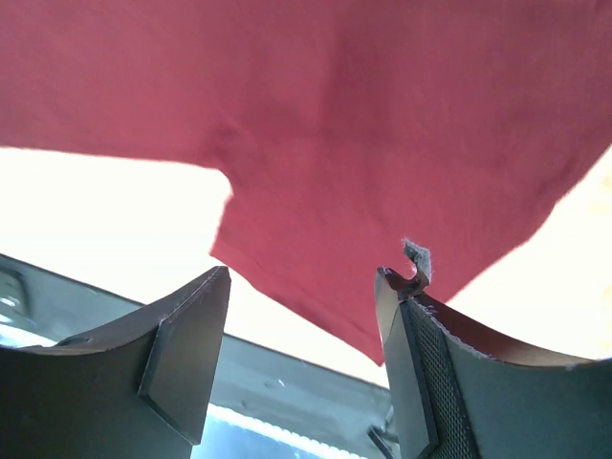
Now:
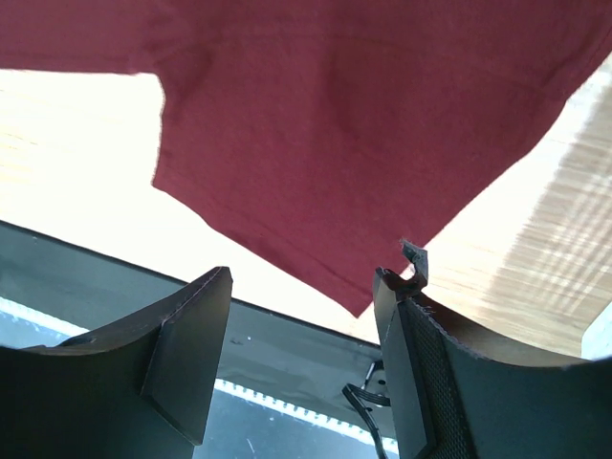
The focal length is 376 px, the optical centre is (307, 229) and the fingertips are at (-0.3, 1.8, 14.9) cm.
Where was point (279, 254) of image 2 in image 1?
[316, 314]
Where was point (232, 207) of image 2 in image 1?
[276, 274]
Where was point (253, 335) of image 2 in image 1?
[285, 379]
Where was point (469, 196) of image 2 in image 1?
[475, 271]
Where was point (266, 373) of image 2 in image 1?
[294, 413]
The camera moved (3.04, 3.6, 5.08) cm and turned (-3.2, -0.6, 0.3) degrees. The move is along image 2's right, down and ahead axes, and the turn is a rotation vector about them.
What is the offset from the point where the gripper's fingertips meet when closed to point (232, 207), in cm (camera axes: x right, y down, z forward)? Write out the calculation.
Same point in image 1: (276, 274)
Lens distortion: small
Without the rotation = (276, 274) rotated by (3.2, 0.6, -0.3) degrees = (280, 253)
Parallax in x = 280 - 232 = 48 px
Pixels from centre = 280 - 307 = -27 px
Depth = (focal length × move right - pixels from centre × move ahead) / parallax = (376 × 3.04 - (-27) × 5.08) / 48 = (1143.04 - (-137.16)) / 48 = 1280.2 / 48 = 26.7 cm
Right of the camera = (x - centre x) × depth / focal length = (232 - 307) × 26.7 / 376 = -5.3 cm
Down from the camera = (y - centre y) × depth / focal length = (207 - 229) × 26.7 / 376 = -1.6 cm
From the fingertips = (right, down, depth) - fingertips = (-5.3, -1.6, 26.7) - (-0.3, 1.8, 14.9) = (-5.0, -3.4, 11.8) cm
Between the fingers? no
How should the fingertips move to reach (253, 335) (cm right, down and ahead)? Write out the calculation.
Same point in image 1: (285, 379)
Lens distortion: small
Without the rotation = (285, 379) rotated by (3.2, 0.6, -0.3) degrees = (290, 355)
Parallax in x = 290 - 253 = 37 px
Pixels from centre = 290 - 307 = -17 px
Depth = (focal length × move right - pixels from centre × move ahead) / parallax = (376 × 3.04 - (-17) × 5.08) / 37 = (1143.04 - (-86.36)) / 37 = 1229.4 / 37 = 33.2 cm
Right of the camera = (x - centre x) × depth / focal length = (253 - 307) × 33.2 / 376 = -4.8 cm
Down from the camera = (y - centre y) × depth / focal length = (335 - 229) × 33.2 / 376 = 9.4 cm
From the fingertips = (right, down, depth) - fingertips = (-4.8, 9.4, 33.2) - (-0.3, 1.8, 14.9) = (-4.5, 7.6, 18.3) cm
Between the fingers? no
